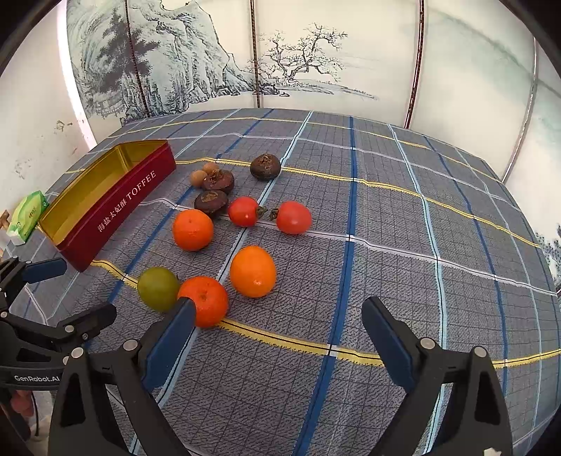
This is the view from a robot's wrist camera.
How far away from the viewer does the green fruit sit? 14.5cm
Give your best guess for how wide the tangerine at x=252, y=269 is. 3.5cm
